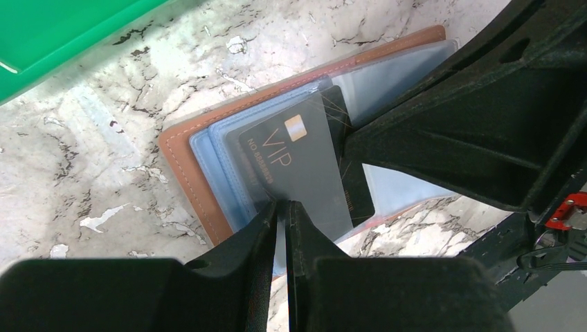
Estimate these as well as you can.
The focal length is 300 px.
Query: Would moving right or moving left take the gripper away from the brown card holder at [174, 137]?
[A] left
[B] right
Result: B
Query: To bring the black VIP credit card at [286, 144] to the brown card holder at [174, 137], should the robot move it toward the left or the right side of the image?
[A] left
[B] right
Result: A
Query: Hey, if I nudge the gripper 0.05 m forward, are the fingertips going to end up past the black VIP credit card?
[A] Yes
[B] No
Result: A
